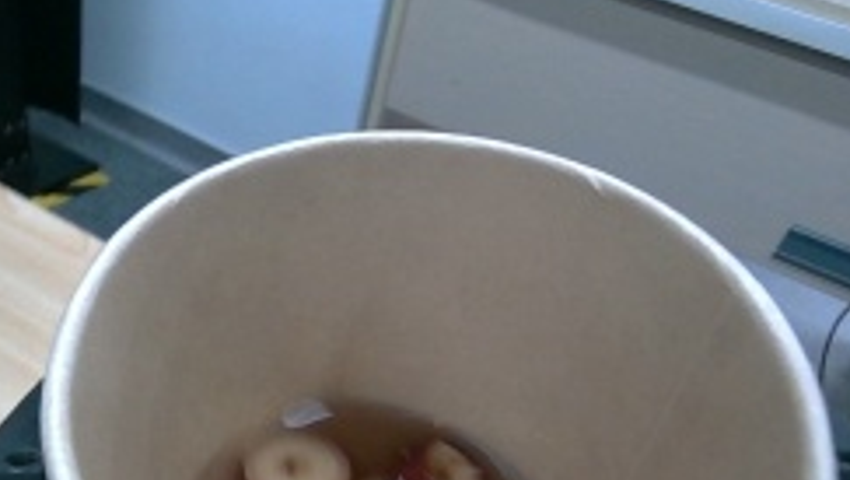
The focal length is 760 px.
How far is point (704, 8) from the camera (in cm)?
114.8
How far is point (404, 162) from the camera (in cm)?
10.3
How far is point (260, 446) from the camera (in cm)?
12.5
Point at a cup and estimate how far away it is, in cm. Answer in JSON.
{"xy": [431, 275], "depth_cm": 11.9}
